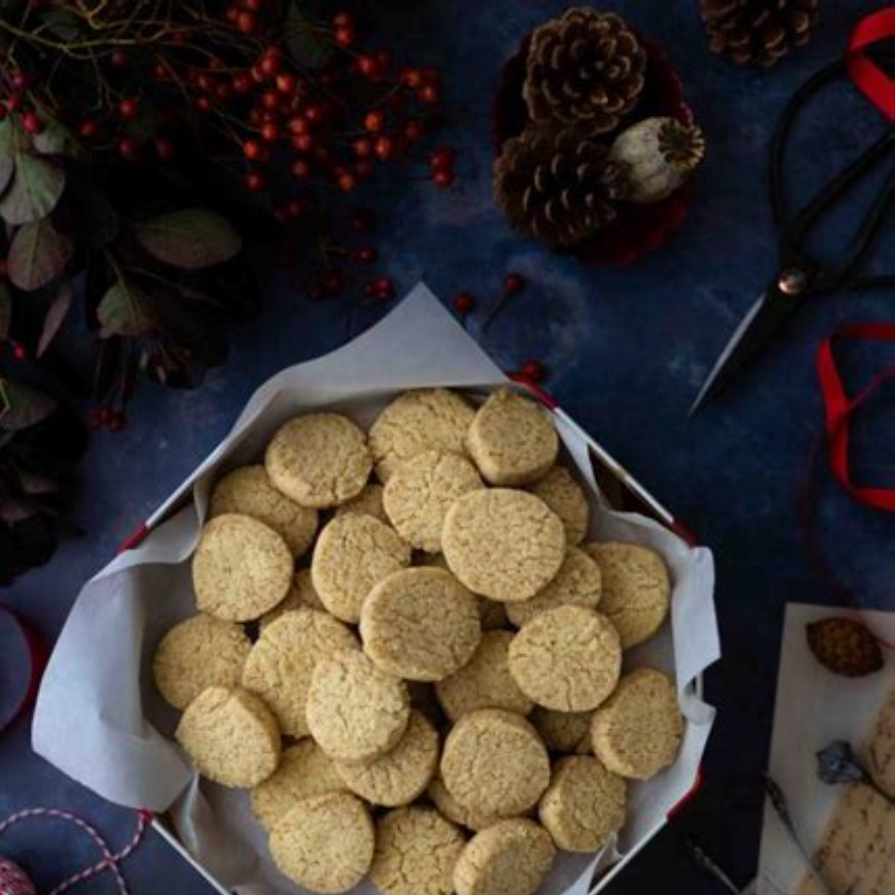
Guess how far the basket of cookies is from the lens. Give it in millimetres. Answer in JSON. -> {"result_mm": 803}
What's the distance to the scissor blade from the camera position (millimetres)? Answer in JSON. -> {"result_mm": 856}
How much distance separates the camera from the pine cone at x=558, y=186 (millimetres)? Answer in JSON. -> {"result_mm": 825}
Measure the straight-line distance from the pine cone at x=558, y=186 to the round sugar cookie at x=294, y=662. Give it in millimetres. Answer in JSON. -> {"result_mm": 201}
Find the real distance, not the image one, between the scissor blade at x=748, y=342 and the white parchment paper liner at x=221, y=825. Give it in millimetres. Answer in JSON. -> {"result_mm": 272}
For this image, is the white parchment paper liner less than 1000 mm away from the camera? Answer in JSON. -> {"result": true}
How far off is the basket of cookies at x=396, y=677 from the surface at x=777, y=615 (millimetres)? Answer in JSON. -> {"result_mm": 162}
